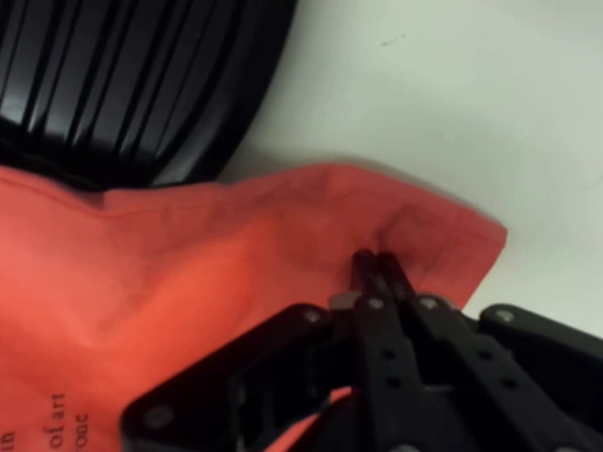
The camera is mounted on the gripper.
Estimate the camera's range to the point at (59, 299). Roughly is fine.
Answer: 16 cm
Tell me the distance from the viewpoint to the point at (43, 325). Roughly is fine.
Answer: 16 cm
Which is closer: the point at (328, 395), the point at (543, 278)?
Answer: the point at (328, 395)
From the viewpoint of this shot, is the point at (325, 130) under 30 cm away?
Answer: yes
